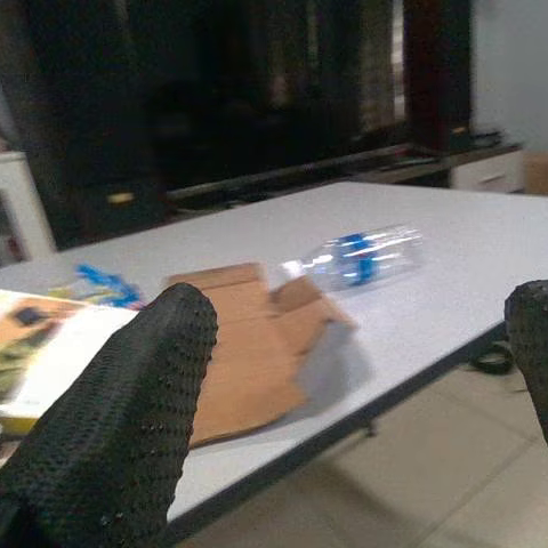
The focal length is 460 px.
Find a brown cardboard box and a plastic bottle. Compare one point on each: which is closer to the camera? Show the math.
Brown cardboard box: at (270, 331), depth ≈ 41.5 cm
Plastic bottle: at (363, 257), depth ≈ 48.0 cm
Compare the depths: 41.5 < 48.0
Closer to the camera: brown cardboard box
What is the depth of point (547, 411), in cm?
8.5
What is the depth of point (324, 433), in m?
0.291
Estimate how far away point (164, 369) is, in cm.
7.3
